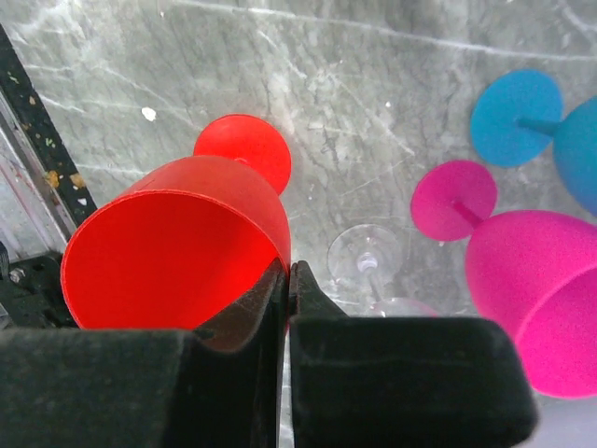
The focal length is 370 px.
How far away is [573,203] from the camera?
322mm

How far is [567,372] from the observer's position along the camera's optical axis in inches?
7.64

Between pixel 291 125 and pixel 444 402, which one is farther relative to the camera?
pixel 291 125

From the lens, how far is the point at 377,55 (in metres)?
0.265

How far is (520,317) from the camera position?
16.3 centimetres

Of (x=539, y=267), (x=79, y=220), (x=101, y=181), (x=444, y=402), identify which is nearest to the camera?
(x=444, y=402)

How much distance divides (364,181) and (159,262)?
0.186 m

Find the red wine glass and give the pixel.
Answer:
(168, 234)

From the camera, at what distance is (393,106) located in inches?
11.04

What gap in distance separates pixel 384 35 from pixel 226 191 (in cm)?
19.4

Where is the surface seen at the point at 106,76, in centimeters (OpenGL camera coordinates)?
(-14.4, 10.5, -26.3)

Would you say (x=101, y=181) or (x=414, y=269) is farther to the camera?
(x=414, y=269)

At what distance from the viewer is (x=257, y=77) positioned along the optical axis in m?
0.268

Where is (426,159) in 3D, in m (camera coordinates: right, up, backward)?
(0.099, 0.051, -0.299)

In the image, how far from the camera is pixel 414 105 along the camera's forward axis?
281 millimetres

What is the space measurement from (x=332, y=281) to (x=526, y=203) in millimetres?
185

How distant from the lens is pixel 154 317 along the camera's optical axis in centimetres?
15.8

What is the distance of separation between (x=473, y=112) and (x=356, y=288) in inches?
7.15
